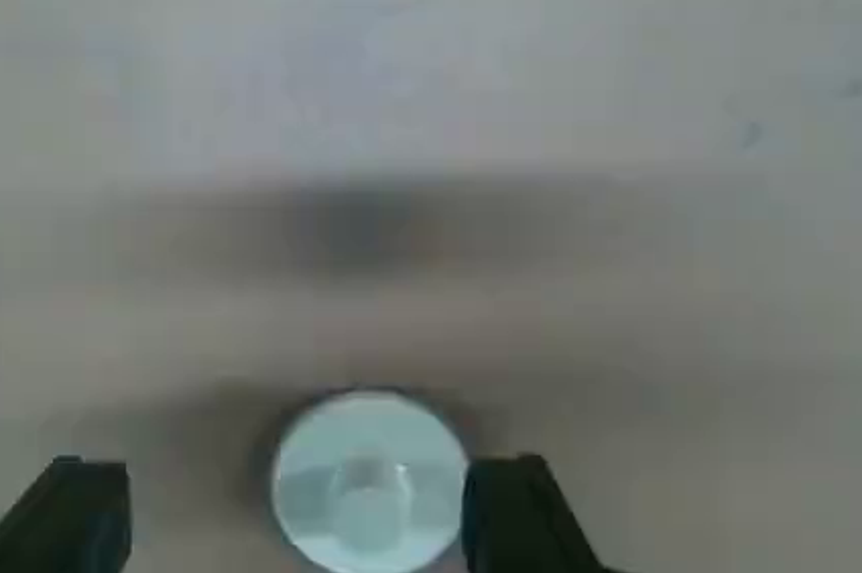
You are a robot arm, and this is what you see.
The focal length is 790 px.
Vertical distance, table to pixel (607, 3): 0.0 cm.
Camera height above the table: 23.7 cm.
